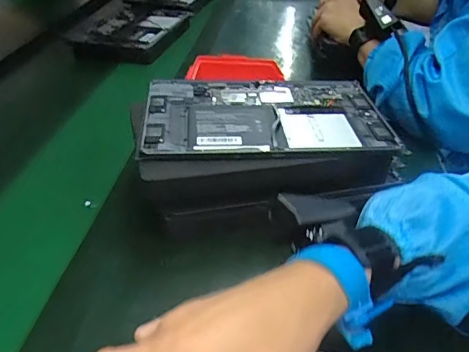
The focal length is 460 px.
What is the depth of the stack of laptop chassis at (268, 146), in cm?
51.0
